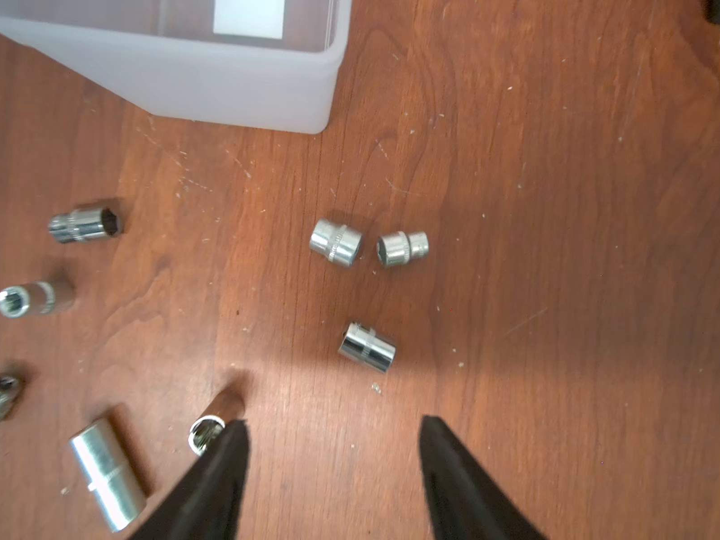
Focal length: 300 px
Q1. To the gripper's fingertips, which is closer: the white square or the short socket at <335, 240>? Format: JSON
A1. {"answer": "short socket"}

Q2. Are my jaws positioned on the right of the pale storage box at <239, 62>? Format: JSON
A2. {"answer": true}

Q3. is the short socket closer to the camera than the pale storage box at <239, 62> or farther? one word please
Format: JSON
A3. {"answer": "farther"}

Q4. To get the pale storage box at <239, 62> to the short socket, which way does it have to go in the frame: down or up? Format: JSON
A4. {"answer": "down"}

